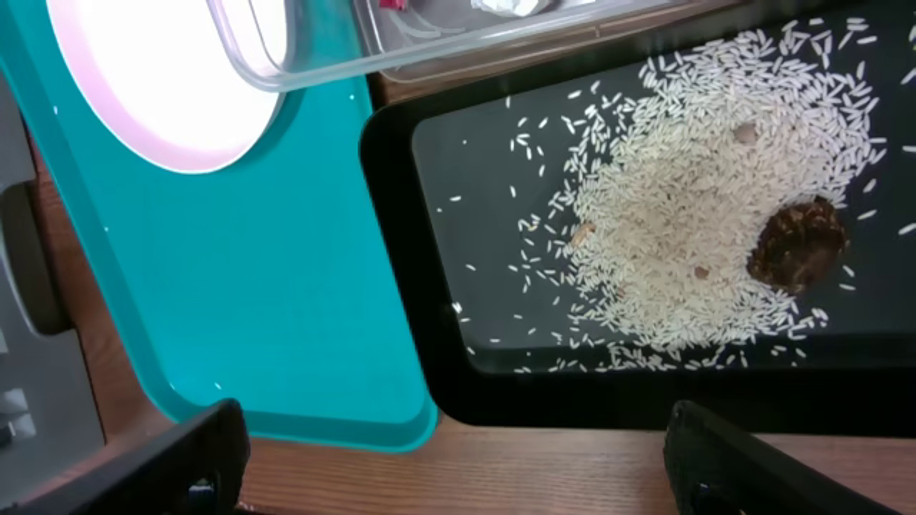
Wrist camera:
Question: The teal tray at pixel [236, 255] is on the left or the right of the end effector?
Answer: For the teal tray at pixel [236, 255], it's left.

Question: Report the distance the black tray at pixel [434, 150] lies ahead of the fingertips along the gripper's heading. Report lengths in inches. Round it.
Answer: Approx. 8 inches.

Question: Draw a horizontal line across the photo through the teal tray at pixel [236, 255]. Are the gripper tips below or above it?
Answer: The gripper tips appear below the teal tray at pixel [236, 255] in the photo.

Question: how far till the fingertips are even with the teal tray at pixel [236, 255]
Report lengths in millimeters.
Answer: Looks like 245 millimeters.

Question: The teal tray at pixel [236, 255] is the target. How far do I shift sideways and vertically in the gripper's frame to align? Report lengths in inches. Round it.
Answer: The gripper should go 7 inches left and 3 inches down.

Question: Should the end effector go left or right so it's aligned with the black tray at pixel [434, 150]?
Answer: Left, that's it.

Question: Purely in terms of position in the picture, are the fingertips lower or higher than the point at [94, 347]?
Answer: The fingertips are lower in the picture.

